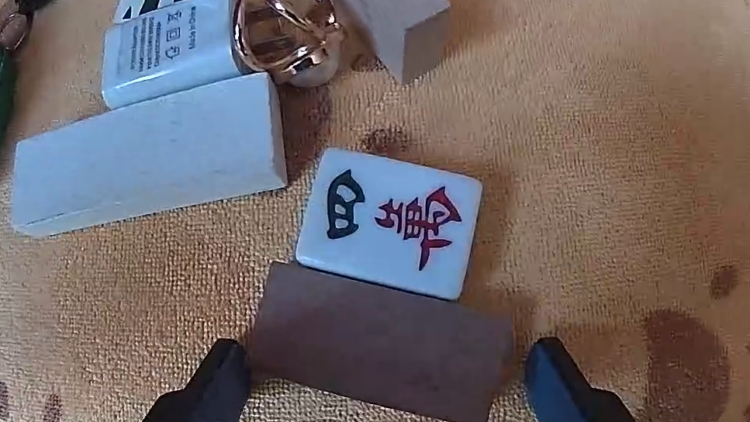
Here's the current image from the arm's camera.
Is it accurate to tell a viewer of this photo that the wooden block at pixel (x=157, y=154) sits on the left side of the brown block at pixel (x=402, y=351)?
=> yes
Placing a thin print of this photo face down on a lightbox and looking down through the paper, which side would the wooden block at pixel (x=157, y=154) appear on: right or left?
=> right
